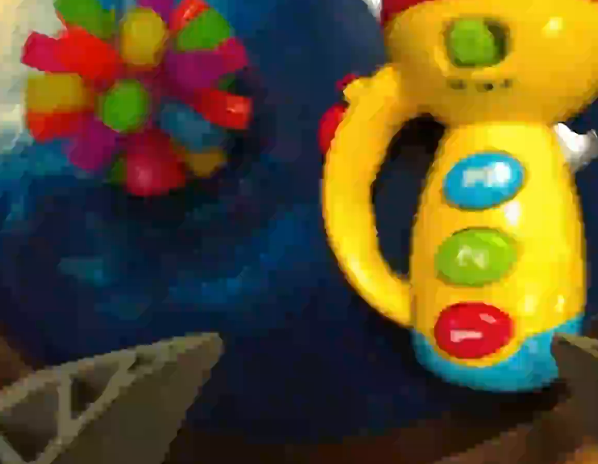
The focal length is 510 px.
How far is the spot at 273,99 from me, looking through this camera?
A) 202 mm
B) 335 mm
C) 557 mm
A

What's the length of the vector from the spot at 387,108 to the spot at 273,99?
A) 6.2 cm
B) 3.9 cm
A

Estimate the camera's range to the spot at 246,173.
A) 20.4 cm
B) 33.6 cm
A

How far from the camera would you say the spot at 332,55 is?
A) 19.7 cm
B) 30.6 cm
A

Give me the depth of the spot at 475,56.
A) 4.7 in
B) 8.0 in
A

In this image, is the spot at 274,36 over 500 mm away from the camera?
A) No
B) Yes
A

